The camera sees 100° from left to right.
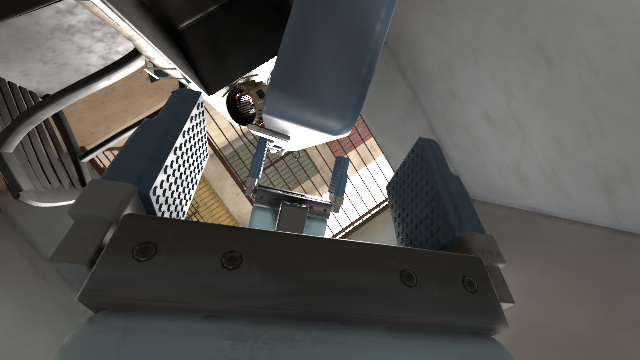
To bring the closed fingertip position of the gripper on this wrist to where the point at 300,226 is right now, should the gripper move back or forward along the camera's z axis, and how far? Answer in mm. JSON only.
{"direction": "forward", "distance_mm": 181}

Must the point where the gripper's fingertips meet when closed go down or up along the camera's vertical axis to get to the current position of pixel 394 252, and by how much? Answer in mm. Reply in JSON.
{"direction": "down", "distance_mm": 35}

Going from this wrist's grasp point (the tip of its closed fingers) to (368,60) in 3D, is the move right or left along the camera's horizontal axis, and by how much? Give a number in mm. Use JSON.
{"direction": "right", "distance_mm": 32}

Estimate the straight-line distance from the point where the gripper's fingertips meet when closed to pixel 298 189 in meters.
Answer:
8.82

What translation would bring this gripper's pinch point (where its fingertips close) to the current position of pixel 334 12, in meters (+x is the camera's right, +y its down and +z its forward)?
(0.013, -0.072, 0.011)

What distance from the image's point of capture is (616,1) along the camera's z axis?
1.21 meters

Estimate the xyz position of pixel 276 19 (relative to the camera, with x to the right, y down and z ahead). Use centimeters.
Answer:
(-8.2, -30.1, 50.8)

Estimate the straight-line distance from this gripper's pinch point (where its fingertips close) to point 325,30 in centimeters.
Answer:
6.4

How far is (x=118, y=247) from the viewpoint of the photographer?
0.185 feet

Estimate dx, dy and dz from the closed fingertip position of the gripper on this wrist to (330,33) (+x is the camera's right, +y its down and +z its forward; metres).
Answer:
(0.010, -0.061, 0.012)

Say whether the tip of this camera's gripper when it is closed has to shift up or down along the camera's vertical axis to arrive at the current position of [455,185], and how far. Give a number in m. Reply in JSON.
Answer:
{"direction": "down", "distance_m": 0.018}

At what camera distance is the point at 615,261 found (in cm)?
166.0

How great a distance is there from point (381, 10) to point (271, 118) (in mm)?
84

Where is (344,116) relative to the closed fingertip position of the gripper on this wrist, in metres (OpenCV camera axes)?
(0.018, -0.019, 0.018)

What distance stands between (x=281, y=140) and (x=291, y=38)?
0.09 m

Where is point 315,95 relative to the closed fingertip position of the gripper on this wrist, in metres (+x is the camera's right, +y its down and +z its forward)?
(0.003, -0.029, 0.013)

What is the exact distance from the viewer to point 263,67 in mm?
952

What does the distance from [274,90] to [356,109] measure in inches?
1.82

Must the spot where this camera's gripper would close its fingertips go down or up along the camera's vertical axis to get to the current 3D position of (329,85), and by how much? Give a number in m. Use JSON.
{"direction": "up", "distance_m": 0.035}

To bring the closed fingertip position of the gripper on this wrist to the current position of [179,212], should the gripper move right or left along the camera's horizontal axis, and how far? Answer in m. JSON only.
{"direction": "left", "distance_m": 0.048}
